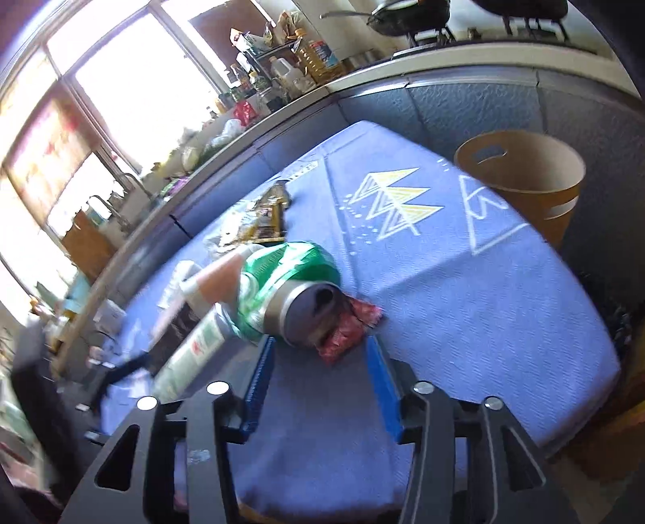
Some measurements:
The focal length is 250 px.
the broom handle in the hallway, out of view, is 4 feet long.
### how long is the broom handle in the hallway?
it's 4 feet long.

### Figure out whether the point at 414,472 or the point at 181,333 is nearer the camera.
the point at 414,472

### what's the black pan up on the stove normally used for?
cooking or frying food

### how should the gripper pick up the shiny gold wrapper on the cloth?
pinch it gently

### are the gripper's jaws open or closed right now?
the gripper is open.

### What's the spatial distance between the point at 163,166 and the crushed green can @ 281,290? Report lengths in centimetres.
130.2 cm

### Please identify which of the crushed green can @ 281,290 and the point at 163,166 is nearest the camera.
the crushed green can @ 281,290

